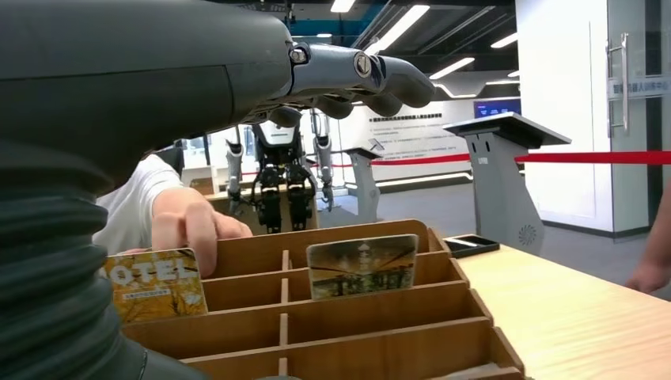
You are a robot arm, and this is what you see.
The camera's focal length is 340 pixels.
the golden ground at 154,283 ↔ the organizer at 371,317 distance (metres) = 0.12
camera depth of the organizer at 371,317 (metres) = 0.19
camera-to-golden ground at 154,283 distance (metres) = 0.17
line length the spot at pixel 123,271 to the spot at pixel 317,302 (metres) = 0.10
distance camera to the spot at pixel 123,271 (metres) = 0.17
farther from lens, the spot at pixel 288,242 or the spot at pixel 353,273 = spot at pixel 288,242
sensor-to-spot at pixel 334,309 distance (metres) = 0.19
